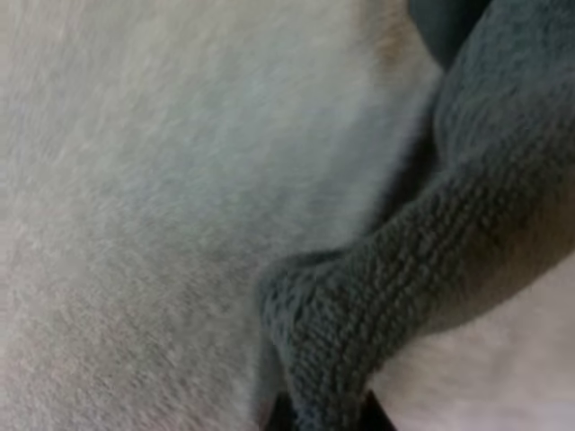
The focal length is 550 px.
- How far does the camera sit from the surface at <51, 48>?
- The camera sees the surface at <51, 48> at a depth of 32.8cm.
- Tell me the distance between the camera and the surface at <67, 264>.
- The surface at <67, 264> lies at roughly 32.3cm from the camera.
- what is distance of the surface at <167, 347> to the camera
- From the lens, the surface at <167, 347> is about 31.6cm away.
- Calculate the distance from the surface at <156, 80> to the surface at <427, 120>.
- Going straight from the surface at <156, 80> to the surface at <427, 120> covers 15.8cm.
